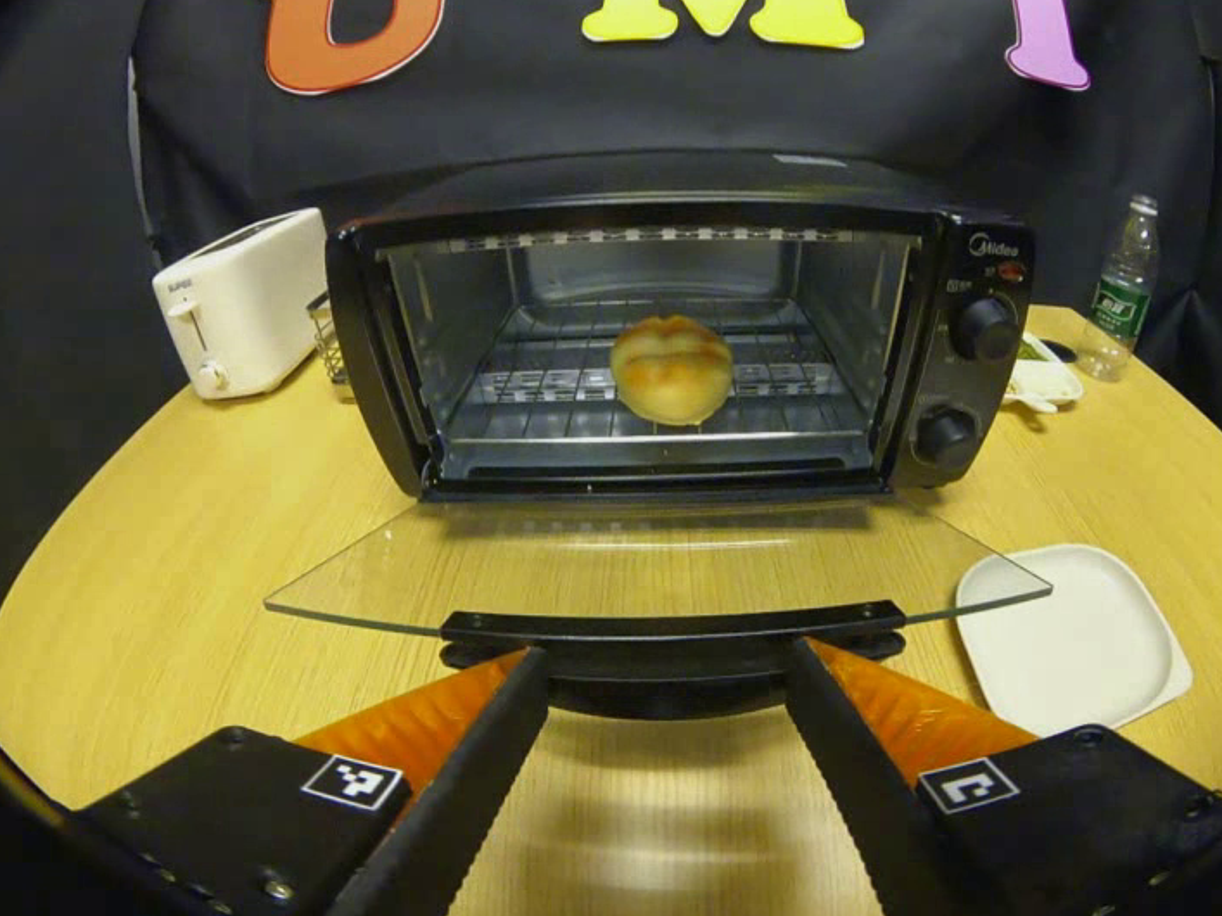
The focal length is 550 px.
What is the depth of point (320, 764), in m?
0.061
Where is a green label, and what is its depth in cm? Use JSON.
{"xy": [1120, 299], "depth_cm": 39.0}
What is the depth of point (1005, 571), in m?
0.259
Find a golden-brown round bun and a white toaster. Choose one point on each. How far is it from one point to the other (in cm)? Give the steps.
Golden-brown round bun: pixel (666, 356), depth ~ 28.7 cm
White toaster: pixel (237, 291), depth ~ 36.9 cm
Offset across the image ~ 40.3 cm
Depth offset = 36.9 - 28.7 = 8.2 cm
Distance = sqrt(offset across the image**2 + depth offset**2) = sqrt(40.3**2 + 8.2**2) = 41.1 cm
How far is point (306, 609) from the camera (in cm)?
24.4
